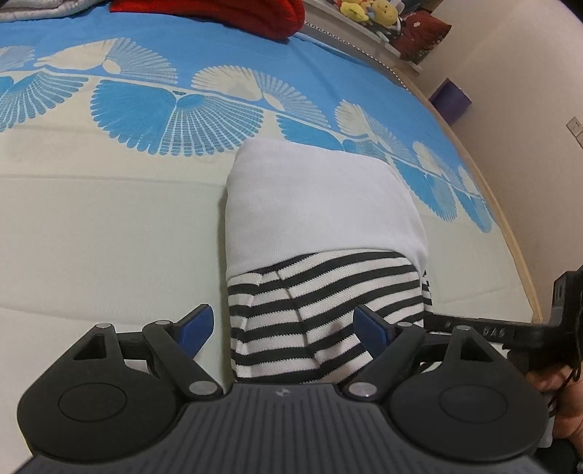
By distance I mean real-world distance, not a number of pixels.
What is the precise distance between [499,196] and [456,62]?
0.801m

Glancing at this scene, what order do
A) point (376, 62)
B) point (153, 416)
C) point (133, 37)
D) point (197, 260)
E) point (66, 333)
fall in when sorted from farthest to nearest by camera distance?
point (376, 62) → point (133, 37) → point (197, 260) → point (66, 333) → point (153, 416)

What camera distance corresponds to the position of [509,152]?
39.10 inches

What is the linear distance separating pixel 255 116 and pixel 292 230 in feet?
0.912

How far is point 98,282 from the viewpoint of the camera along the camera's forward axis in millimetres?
175

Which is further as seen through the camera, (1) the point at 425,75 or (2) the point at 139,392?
(1) the point at 425,75

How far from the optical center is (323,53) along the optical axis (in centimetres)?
77.8

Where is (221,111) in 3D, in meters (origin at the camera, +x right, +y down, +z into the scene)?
(-0.097, -0.196, 0.364)

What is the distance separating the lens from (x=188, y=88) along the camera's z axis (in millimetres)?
359

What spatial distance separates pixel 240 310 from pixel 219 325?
0.048 metres

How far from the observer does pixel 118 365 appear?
0.061 meters

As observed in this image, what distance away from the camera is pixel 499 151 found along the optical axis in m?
1.046

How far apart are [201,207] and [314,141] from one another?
257mm

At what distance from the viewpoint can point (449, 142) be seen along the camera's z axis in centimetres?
96.2

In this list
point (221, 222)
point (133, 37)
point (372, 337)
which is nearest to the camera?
point (372, 337)

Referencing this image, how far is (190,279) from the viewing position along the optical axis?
0.218 metres

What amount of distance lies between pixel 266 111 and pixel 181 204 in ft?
0.846

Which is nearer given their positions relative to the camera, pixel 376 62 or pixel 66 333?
pixel 66 333

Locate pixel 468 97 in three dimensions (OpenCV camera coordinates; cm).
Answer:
(103.2, -82.7, 111.9)

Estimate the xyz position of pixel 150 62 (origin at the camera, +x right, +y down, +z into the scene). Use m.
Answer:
(-0.237, -0.315, 0.351)

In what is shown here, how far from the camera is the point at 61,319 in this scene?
0.149 m

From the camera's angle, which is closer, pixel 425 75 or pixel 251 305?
pixel 251 305

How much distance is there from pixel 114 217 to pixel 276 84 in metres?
0.435
